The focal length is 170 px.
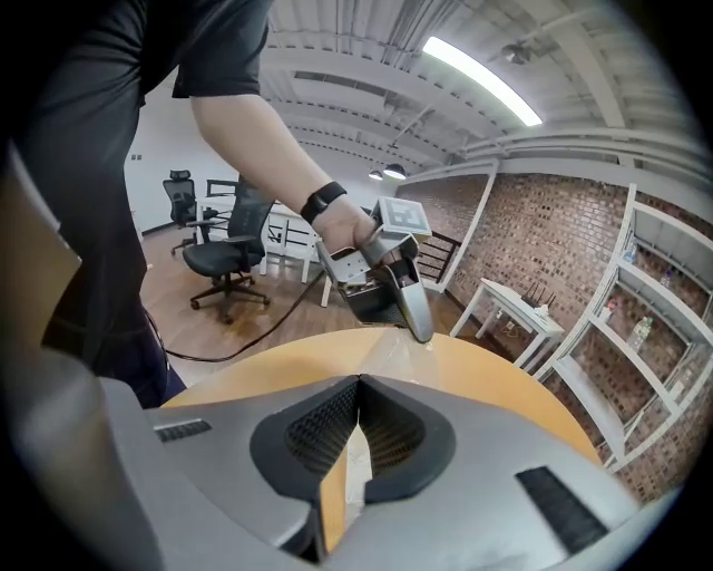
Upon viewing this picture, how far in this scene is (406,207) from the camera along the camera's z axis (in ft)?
0.673

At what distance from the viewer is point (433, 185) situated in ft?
12.616

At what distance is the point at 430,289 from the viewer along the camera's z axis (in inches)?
117.49

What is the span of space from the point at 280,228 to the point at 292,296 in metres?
1.384

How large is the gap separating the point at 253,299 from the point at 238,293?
0.166 meters

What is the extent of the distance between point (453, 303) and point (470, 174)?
261.1 cm

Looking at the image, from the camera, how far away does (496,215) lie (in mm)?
2060

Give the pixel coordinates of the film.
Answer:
[383, 348]

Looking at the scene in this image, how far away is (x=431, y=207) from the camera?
3.848 m

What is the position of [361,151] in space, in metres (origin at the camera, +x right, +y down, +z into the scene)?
(0.082, -4.321, 4.361)

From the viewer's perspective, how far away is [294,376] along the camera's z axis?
0.743ft

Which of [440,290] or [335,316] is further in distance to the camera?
[440,290]

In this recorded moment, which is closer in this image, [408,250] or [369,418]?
[369,418]

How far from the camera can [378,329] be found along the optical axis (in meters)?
0.385

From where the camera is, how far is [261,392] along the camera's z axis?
188 millimetres

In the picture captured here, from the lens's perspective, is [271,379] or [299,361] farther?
[299,361]

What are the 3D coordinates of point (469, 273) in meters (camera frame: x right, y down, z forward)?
(1.850, -0.268, 2.509)

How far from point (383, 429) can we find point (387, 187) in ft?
20.524
